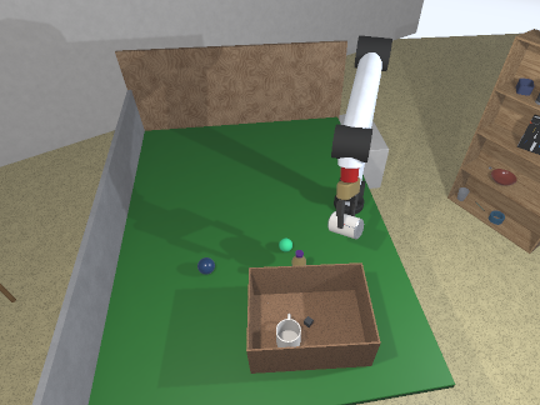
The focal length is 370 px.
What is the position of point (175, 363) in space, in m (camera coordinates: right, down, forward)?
(-0.309, 0.533, 1.243)

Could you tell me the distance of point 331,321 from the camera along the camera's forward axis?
1317 millimetres

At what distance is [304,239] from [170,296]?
586mm

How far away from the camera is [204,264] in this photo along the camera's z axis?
1453 millimetres

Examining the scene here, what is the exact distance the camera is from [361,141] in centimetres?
113.4

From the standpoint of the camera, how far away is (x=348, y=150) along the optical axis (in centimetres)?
115.2

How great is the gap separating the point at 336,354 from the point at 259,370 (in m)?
0.259

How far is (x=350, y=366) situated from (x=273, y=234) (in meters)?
0.647

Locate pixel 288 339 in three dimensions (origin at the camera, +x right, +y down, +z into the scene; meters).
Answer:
(0.065, 0.475, 1.274)

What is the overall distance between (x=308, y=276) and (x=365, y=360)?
0.342m

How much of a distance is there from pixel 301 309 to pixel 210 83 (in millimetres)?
1339

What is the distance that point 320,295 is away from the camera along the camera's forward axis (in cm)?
139.7

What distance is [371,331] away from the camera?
1.161 m

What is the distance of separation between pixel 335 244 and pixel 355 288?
24.1cm

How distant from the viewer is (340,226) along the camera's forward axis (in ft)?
4.164

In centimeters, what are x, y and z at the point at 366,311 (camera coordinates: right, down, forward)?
(32.8, 36.9, 122.2)

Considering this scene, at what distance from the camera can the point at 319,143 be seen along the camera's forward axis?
2.114m

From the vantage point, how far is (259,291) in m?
1.399
